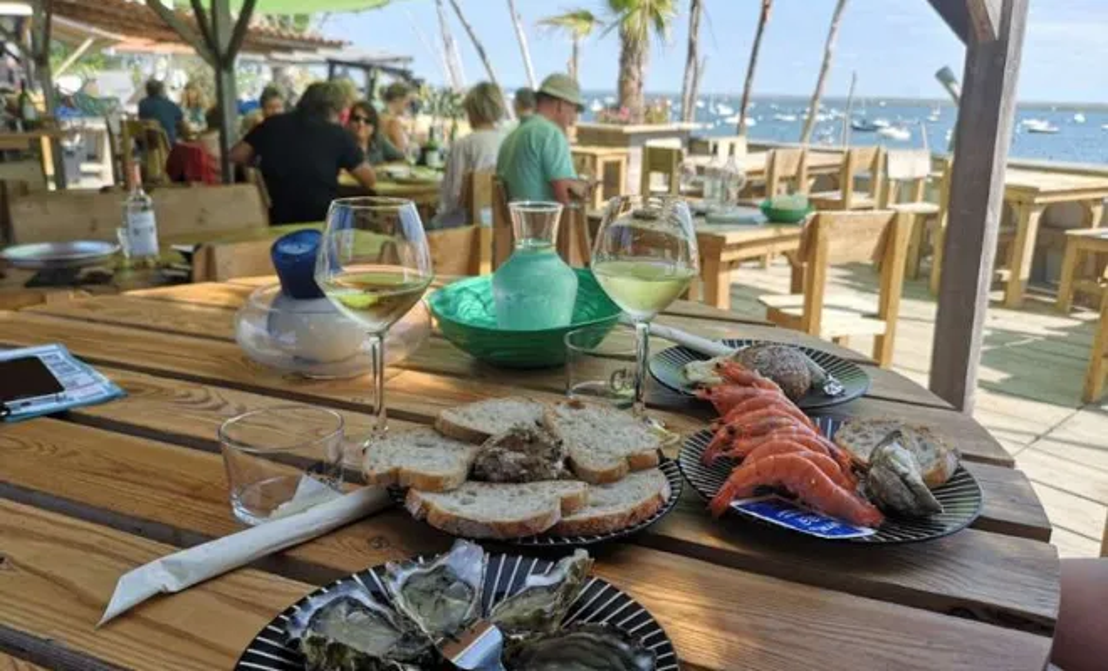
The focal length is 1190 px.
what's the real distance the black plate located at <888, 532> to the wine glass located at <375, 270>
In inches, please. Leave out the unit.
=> 16.0
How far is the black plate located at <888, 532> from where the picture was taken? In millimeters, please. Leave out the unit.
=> 777
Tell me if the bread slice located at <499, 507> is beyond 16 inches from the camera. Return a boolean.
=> true
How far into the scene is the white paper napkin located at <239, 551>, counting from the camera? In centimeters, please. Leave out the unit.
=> 74.3
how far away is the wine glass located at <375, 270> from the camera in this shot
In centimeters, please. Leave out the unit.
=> 87.9
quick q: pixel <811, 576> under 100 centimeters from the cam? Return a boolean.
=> true
